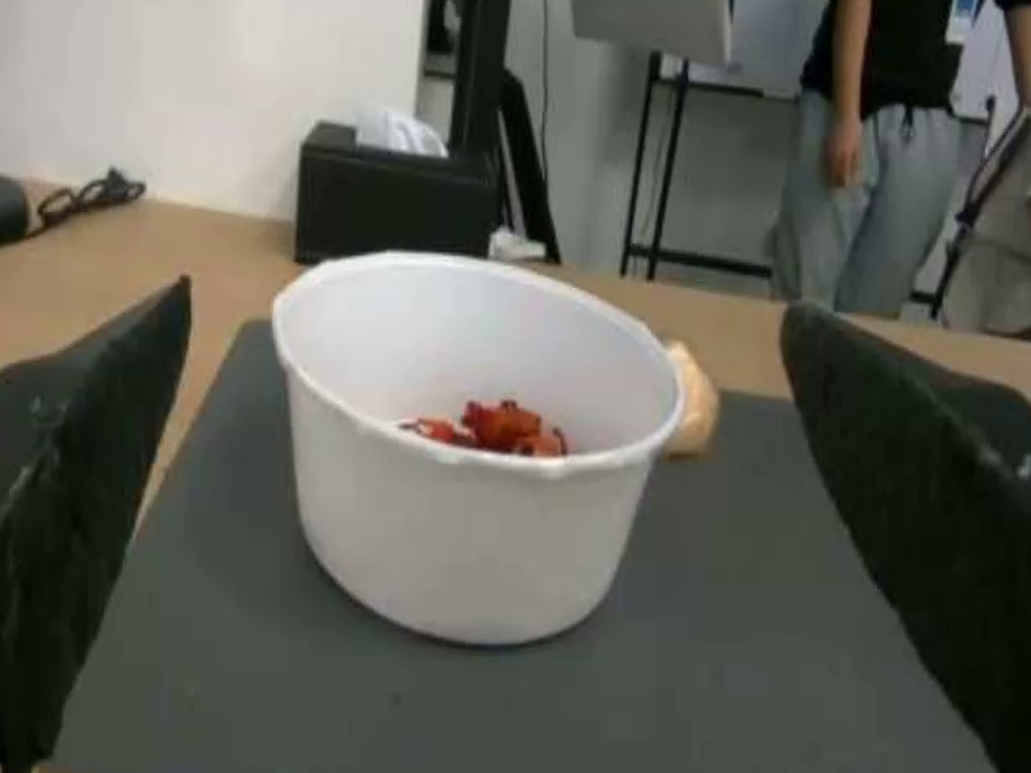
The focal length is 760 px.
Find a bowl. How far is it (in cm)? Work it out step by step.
Location: (456, 530)
Edge pixels: (281, 369), (634, 519)
Size in the image = √((634 − 281)² + (519 − 369)²) = 384 px
True size ≈ 18.6 cm
Depth = focal length × true size ÷ size in the image = 760 × 18.6 ÷ 384 = 36.8 cm
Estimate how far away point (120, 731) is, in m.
0.317
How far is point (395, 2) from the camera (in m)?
0.840
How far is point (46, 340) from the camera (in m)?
0.585
